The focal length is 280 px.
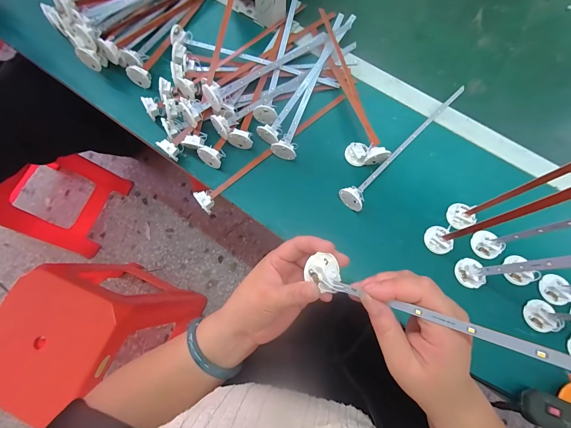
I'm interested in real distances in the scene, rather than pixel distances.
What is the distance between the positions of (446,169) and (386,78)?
7.29 inches

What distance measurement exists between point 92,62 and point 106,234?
34.08 inches

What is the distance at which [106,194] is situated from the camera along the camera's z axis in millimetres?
1094

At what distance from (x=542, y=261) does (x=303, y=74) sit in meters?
0.396

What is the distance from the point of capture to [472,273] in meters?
0.369

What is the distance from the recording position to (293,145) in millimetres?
414

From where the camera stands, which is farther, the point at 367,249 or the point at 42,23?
the point at 42,23

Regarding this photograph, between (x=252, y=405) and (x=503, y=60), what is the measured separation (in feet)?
2.099

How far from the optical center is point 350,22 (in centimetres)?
48.1

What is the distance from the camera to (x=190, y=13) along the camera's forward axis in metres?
0.507

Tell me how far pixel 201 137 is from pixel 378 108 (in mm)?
287

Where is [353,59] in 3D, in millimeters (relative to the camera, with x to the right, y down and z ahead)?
(117, -267, 477)

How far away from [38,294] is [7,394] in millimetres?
203

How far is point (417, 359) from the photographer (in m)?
0.210

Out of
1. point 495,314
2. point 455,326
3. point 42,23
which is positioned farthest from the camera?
point 42,23

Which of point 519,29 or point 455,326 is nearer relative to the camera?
point 455,326

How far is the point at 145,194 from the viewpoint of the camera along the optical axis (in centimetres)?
116.5

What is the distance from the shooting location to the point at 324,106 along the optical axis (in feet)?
1.510

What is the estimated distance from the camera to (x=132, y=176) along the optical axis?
1193 mm

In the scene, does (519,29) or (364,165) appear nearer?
(364,165)

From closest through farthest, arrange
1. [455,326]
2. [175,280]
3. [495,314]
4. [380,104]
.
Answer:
1. [455,326]
2. [495,314]
3. [380,104]
4. [175,280]

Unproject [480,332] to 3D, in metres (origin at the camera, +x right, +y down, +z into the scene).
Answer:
(0.125, 0.076, 0.178)

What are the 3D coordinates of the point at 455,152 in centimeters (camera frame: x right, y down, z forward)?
(26.7, -9.7, 43.5)
